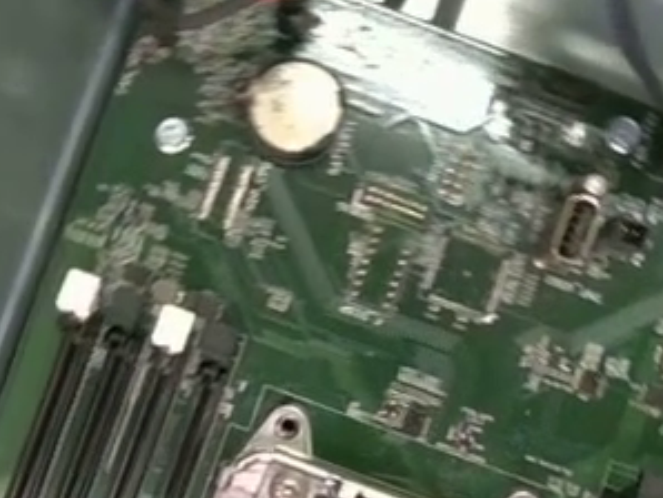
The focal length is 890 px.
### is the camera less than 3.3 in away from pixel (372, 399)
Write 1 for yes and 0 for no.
0

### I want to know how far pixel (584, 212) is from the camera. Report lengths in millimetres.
Somewhere near 189 mm.

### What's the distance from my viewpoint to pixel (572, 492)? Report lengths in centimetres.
I'd say 19.6 cm.

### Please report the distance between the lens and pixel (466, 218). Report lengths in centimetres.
Close to 20.2 cm.

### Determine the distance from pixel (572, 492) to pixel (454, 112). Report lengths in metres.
0.090 m or so.

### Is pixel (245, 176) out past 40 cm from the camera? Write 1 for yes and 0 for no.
0

